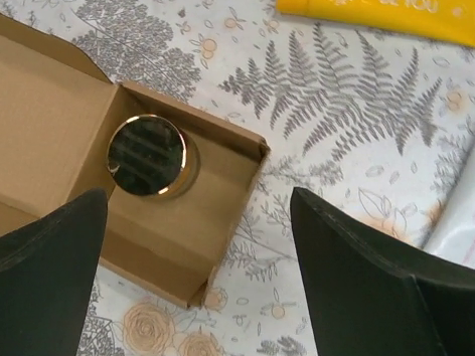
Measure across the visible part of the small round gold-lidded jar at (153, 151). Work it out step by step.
Actual span ≈ 5.3 cm
Edges: (148, 196), (158, 116)
Span in pixels = √((158 - 148)² + (196 - 116)²) = 81 px
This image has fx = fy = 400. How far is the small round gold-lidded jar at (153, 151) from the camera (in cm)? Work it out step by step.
Depth = focal length · actual span / span in pixels = 400 · 5.3 / 81 = 26.2 cm
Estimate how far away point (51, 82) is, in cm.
25.4
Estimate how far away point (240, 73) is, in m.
0.31
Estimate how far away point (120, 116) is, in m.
0.28
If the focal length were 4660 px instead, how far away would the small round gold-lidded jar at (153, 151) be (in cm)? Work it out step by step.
Depth = focal length · actual span / span in pixels = 4660 · 5.3 / 81 = 304.9 cm
